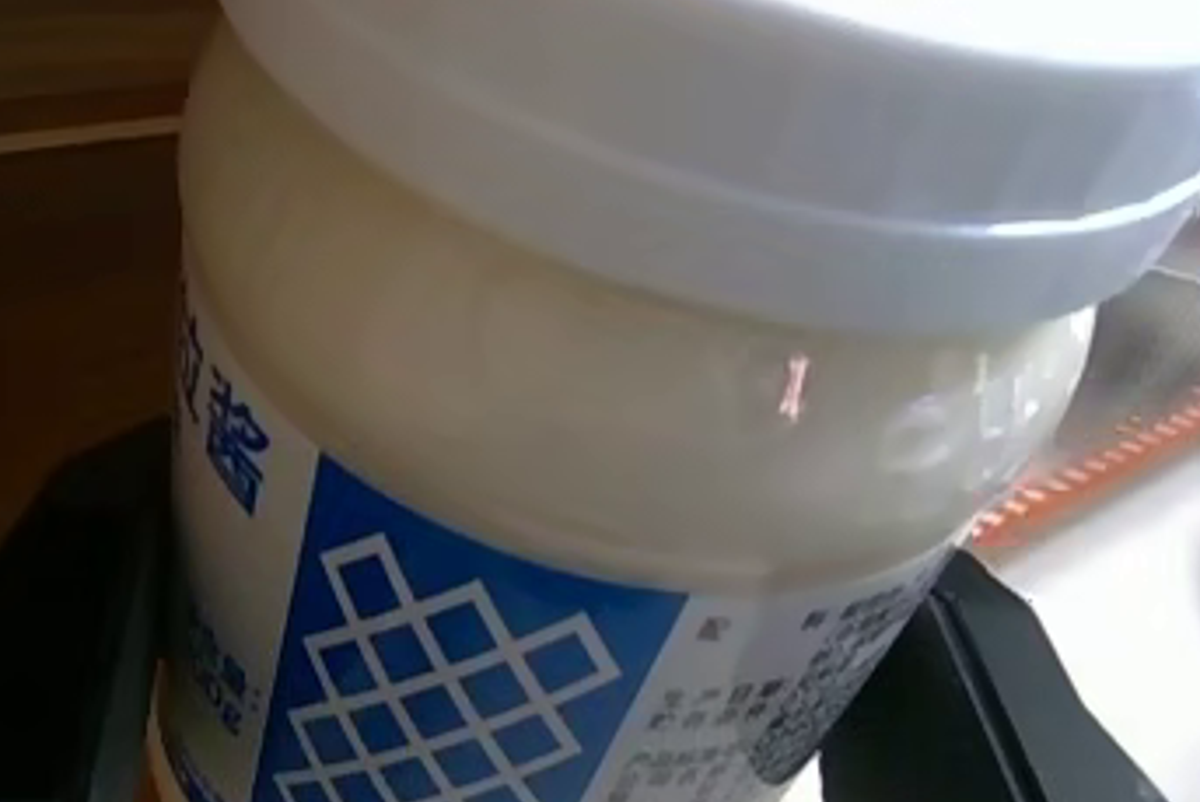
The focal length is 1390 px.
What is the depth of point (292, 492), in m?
0.071
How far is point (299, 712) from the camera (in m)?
0.080
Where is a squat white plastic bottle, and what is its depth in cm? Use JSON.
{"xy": [743, 26], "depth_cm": 5.0}
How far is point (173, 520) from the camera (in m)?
0.090
